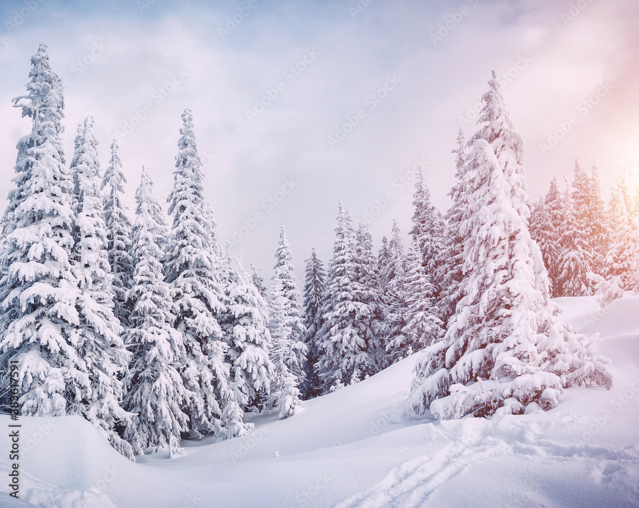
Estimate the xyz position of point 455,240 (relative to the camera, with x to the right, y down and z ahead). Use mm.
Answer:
(9404, -929, 22750)

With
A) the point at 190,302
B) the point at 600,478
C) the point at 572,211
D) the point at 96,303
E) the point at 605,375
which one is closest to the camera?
the point at 600,478

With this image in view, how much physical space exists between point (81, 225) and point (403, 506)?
50.2 ft

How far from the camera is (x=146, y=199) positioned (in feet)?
59.8

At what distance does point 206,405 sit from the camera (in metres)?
19.4

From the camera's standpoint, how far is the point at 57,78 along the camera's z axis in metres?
13.9

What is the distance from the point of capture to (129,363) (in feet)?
57.0

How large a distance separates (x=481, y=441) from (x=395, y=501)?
2.75 m

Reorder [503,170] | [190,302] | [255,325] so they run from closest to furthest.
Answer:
1. [503,170]
2. [190,302]
3. [255,325]

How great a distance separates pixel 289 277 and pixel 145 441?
1911 centimetres

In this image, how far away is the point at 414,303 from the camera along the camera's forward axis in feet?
84.1

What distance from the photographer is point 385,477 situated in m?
5.90

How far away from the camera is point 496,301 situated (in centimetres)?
1008

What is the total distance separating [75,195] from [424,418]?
17.3 meters

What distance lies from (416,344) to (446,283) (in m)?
5.61

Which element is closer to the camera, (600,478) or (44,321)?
(600,478)

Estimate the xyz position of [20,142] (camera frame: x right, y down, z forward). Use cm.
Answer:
(-1227, -459, 1349)

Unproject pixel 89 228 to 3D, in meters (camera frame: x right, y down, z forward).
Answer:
(-9.81, -1.09, 13.99)

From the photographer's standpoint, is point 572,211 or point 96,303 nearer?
point 96,303

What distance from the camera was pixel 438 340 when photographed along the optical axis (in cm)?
2417

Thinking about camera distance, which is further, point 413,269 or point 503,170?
point 413,269

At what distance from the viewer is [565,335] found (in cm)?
945

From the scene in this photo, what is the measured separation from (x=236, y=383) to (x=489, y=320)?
15.4 m
